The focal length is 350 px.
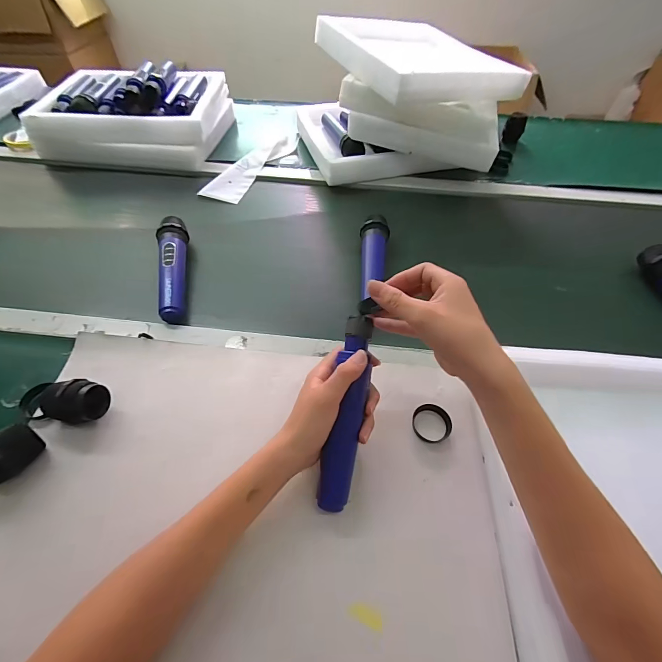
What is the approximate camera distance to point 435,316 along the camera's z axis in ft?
0.965

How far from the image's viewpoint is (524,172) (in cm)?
80.4

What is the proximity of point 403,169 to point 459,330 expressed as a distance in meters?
0.538

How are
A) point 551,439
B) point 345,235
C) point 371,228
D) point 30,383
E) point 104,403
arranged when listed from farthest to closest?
1. point 345,235
2. point 371,228
3. point 30,383
4. point 104,403
5. point 551,439

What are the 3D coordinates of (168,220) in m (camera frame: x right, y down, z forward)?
(-0.265, -0.181, 0.565)

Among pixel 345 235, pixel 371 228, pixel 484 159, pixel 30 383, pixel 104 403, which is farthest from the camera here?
pixel 345 235

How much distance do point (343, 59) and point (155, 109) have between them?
40.5 centimetres

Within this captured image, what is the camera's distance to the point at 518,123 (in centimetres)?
83.5

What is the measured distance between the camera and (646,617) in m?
0.228

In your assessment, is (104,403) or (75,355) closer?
(104,403)

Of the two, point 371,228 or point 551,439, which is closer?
point 551,439

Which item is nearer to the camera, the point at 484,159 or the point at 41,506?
the point at 41,506

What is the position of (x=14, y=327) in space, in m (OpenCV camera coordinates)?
(-0.435, -0.005, 0.476)

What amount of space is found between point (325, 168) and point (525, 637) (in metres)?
0.730

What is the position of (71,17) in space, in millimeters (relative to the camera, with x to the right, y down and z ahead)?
(-1307, -1575, 1741)

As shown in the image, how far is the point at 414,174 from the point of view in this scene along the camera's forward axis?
71.1cm

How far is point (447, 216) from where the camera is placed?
732mm

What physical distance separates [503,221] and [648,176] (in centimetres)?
40.5

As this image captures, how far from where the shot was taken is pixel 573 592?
0.255m

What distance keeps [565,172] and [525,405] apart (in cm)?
77.2

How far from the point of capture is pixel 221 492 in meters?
0.296

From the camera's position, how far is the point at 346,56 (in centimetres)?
66.5

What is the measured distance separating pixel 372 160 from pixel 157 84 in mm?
470
